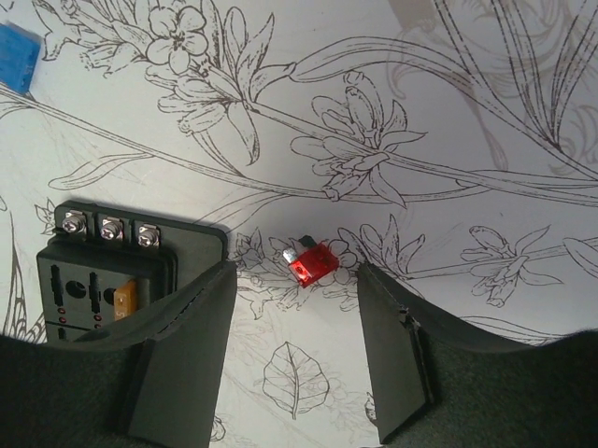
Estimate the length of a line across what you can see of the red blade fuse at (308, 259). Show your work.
Physical size ≈ 1.8 cm
Edge pixels: (291, 271), (327, 247)
Size in pixels = sqrt((327 - 291)^2 + (271 - 247)^2) = 43 px
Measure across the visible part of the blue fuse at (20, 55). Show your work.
Physical size ≈ 2.1 cm
Edge pixels: (20, 30), (20, 93)
Size in pixels = 93 - 30 = 63 px
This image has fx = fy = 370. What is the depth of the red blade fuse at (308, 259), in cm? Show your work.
Depth = focal length * physical size / size in pixels = 370 * 1.8 / 43 = 15.5 cm
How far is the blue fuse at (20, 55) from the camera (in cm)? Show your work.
Depth = focal length * physical size / size in pixels = 370 * 2.1 / 63 = 12.3 cm
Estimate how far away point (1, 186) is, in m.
0.149
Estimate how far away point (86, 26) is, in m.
0.124
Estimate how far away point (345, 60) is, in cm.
12.3
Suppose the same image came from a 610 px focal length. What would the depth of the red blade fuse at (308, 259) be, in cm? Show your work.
Depth = focal length * physical size / size in pixels = 610 * 1.8 / 43 = 25.5 cm
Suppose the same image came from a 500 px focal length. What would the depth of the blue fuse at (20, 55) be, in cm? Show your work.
Depth = focal length * physical size / size in pixels = 500 * 2.1 / 63 = 16.7 cm
